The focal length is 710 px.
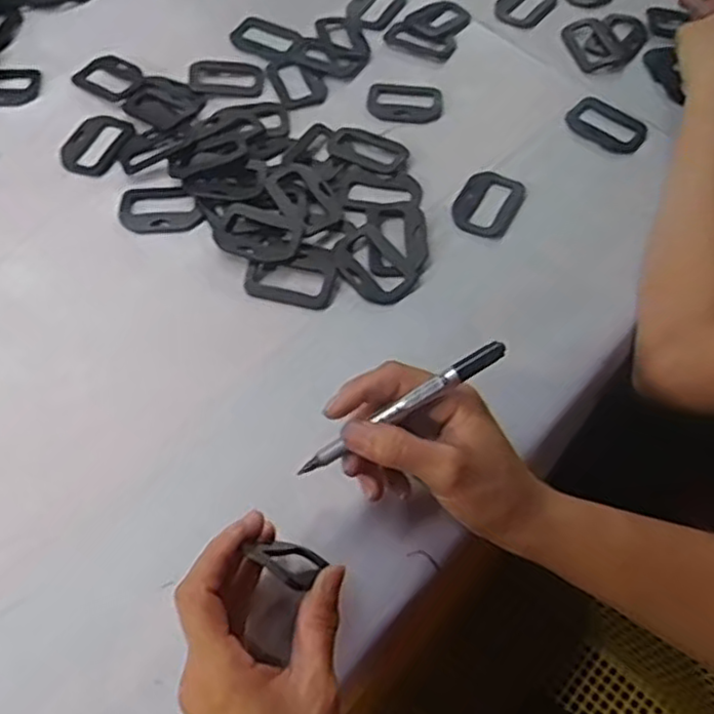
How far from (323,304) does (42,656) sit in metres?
0.26

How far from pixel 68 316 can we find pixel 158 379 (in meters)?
0.08

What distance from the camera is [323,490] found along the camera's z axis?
16.42 inches

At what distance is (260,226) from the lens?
50.7 cm

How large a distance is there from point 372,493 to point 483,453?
65 millimetres

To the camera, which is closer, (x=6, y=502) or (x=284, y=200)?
(x=6, y=502)

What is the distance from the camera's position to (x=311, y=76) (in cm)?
60.2

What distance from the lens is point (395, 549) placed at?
0.40m

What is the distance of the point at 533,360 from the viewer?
0.46 meters

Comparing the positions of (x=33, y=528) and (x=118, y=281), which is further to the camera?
(x=118, y=281)

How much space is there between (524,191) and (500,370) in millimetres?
157

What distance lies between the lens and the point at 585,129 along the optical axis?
56.7 centimetres

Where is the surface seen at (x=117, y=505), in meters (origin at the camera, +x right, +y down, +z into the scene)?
(-0.141, 0.087, 0.417)

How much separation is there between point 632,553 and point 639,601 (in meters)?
0.03

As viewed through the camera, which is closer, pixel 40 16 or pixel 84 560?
pixel 84 560

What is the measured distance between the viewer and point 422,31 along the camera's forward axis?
62.3cm

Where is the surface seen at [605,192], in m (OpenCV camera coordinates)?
(0.189, -0.125, 0.539)

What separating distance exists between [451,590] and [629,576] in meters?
0.19

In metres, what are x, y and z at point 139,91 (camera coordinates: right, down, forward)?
(-0.179, -0.218, 0.584)

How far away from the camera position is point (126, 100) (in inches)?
22.79

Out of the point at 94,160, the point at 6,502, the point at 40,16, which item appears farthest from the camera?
the point at 40,16

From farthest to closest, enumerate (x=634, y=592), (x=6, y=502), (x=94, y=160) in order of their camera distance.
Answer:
(x=94, y=160) > (x=6, y=502) > (x=634, y=592)

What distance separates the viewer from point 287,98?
0.59 m
